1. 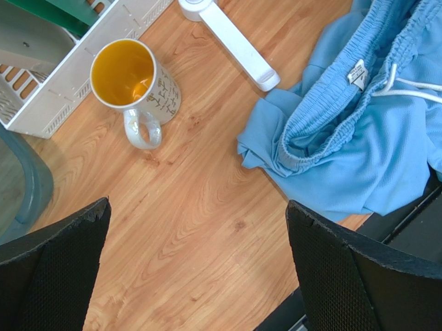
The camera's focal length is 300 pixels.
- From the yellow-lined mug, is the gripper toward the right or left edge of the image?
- right
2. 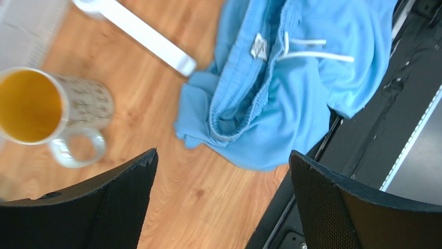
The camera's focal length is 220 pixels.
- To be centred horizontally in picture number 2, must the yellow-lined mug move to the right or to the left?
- right
